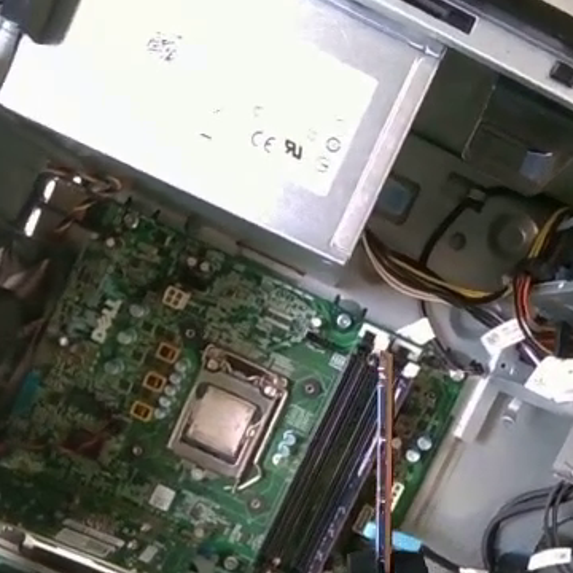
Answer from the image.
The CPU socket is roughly 5.1cm across.
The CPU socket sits 35.8cm from the camera.
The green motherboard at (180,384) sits 36.1cm from the camera.
